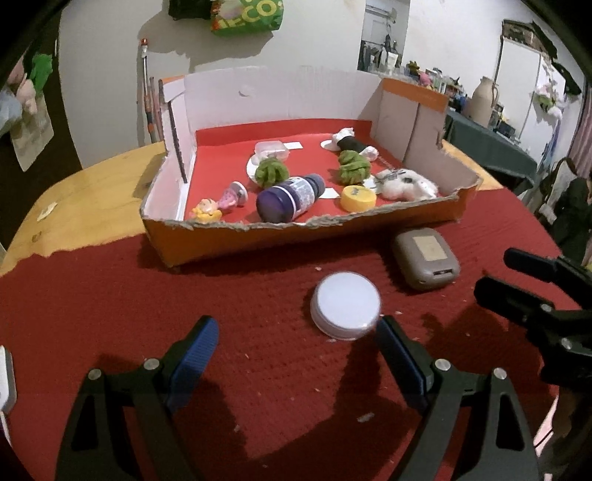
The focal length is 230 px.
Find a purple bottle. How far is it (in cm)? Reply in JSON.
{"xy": [292, 197], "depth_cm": 15.0}
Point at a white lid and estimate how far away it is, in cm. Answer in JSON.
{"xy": [346, 303], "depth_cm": 12.5}
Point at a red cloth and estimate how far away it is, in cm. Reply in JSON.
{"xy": [184, 296], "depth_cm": 13.4}
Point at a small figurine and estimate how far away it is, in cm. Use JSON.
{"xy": [208, 211], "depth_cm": 15.3}
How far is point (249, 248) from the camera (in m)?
0.141
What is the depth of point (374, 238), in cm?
17.5
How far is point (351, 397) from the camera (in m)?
0.101
